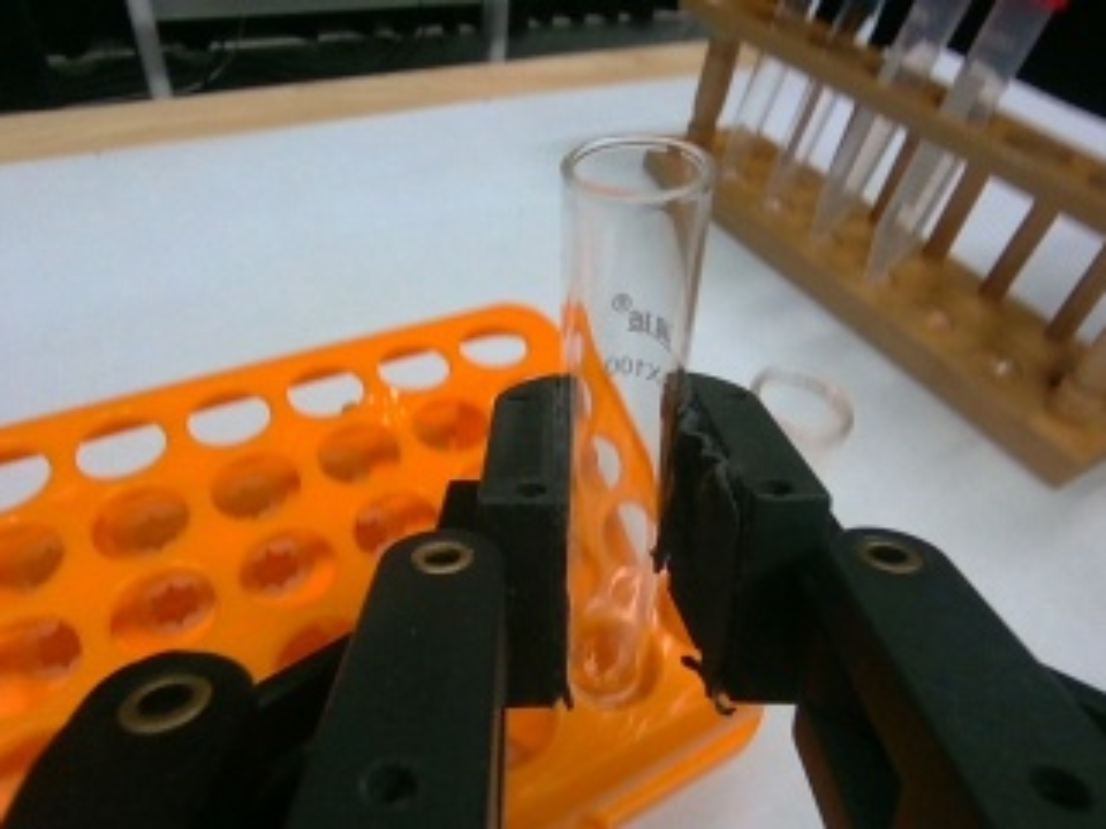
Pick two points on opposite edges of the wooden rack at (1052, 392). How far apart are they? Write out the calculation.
Physical size ~ 8.6 cm
Edges: (878, 346), (991, 121)
Size in pixels = sqrt((991 - 878)**2 + (346 - 121)**2) = 252 px
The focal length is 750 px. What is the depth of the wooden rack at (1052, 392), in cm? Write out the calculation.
Distance from the camera = focal length * physical size / size in pixels = 750 * 8.6 / 252 = 25.6 cm
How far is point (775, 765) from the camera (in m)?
0.17
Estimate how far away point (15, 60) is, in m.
1.35
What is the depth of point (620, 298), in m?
0.07
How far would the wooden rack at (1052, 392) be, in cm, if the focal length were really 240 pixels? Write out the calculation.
Distance from the camera = focal length * physical size / size in pixels = 240 * 8.6 / 252 = 8.2 cm
